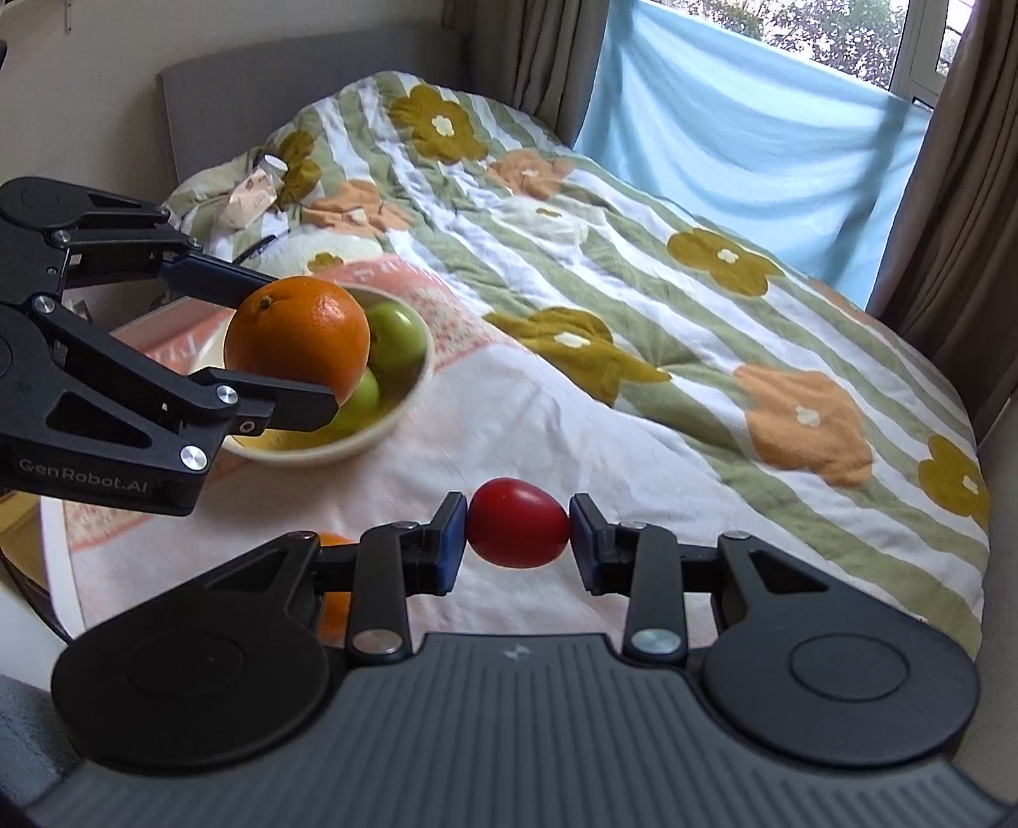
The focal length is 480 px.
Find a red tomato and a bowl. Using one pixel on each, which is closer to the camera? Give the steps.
Red tomato: at (517, 527), depth ≈ 13.5 cm
Bowl: at (305, 449), depth ≈ 27.6 cm
Compare the depths: 13.5 < 27.6
Answer: red tomato
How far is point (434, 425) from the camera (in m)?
0.345
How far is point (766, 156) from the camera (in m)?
1.160
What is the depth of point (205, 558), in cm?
24.2
